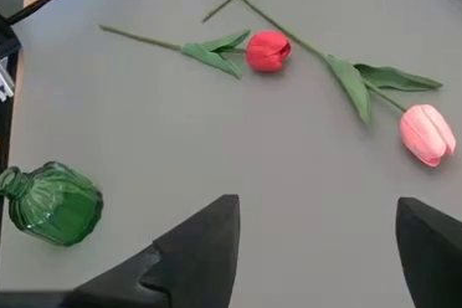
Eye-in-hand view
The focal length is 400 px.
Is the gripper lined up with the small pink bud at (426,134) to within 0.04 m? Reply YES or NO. NO
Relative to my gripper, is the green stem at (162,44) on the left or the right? Left
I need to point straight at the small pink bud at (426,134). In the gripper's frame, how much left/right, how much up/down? Right 9.1 cm, then down 4.0 cm
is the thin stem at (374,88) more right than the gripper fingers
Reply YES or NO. YES
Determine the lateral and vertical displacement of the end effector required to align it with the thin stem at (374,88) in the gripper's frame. Right 6.6 cm, then down 2.2 cm
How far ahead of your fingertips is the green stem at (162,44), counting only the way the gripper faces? 40.5 cm
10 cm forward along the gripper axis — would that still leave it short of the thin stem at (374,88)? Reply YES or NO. YES
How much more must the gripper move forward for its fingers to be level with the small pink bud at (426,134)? 17.3 cm
